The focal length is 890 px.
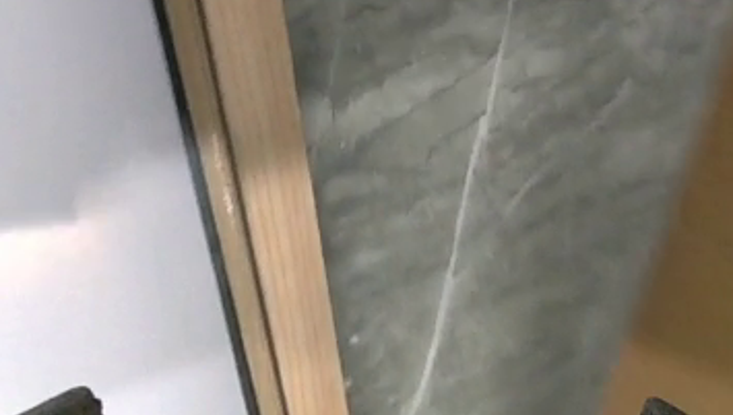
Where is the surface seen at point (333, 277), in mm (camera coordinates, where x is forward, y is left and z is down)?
(221, 8, 18)

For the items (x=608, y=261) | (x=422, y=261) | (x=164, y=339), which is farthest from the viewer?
(x=608, y=261)

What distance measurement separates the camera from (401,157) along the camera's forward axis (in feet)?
0.702

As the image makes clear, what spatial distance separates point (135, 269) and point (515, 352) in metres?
0.110

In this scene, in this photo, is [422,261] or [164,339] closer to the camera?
[164,339]

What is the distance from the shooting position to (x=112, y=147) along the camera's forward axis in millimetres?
189

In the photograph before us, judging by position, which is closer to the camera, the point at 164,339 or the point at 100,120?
the point at 100,120

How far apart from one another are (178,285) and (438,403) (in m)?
0.086

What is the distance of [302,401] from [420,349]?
44 millimetres

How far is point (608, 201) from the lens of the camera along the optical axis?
0.241 m

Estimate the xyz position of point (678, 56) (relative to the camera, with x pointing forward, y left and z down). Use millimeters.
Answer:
(230, -80, -38)

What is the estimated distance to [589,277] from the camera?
25.0cm

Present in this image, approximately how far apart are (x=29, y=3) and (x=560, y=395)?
17.9 centimetres

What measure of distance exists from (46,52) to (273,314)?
0.070 meters

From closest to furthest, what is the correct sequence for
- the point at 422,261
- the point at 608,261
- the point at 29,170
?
the point at 29,170 < the point at 422,261 < the point at 608,261

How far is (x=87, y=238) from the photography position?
194mm

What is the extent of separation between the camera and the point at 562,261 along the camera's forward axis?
24.4 centimetres

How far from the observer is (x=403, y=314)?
23.3 cm

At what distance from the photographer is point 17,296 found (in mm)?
194

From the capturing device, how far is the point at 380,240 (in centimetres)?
22.1

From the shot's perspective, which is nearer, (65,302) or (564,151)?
(65,302)

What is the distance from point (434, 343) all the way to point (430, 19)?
0.087m

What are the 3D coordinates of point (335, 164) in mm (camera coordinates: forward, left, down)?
(209, 7, -10)
